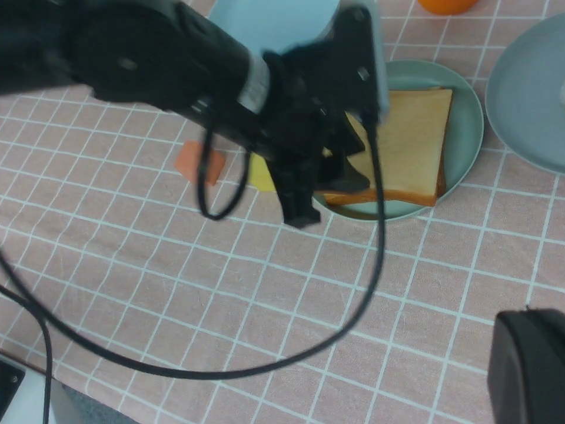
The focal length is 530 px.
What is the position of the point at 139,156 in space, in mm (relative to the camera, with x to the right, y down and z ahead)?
(-179, -69, 687)

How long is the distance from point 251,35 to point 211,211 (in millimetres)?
246

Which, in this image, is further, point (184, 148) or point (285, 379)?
point (184, 148)

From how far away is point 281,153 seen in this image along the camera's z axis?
1.186 ft

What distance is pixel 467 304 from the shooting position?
433 millimetres

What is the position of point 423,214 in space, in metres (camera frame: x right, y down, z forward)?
(0.130, 0.002, 0.487)

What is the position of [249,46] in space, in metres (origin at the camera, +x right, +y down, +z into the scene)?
(-0.041, -0.208, 0.680)

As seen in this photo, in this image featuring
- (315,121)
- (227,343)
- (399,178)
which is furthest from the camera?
(227,343)

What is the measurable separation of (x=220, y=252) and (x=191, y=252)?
0.037m

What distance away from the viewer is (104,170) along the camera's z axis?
0.704 m

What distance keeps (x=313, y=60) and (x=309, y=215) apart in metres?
0.105

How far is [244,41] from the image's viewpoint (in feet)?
2.258

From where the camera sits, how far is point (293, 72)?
34.7 centimetres

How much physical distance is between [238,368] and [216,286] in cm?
9.1

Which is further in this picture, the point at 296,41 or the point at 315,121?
the point at 296,41

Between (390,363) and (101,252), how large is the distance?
369mm

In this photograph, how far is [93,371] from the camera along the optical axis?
22.29 inches

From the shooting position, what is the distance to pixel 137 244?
62.1cm

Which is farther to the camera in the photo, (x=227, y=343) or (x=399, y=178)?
(x=227, y=343)

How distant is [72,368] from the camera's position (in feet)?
1.901

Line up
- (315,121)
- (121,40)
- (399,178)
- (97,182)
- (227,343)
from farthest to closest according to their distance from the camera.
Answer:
(97,182)
(227,343)
(399,178)
(315,121)
(121,40)

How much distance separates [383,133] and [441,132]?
5.2 centimetres

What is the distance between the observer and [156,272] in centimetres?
59.0
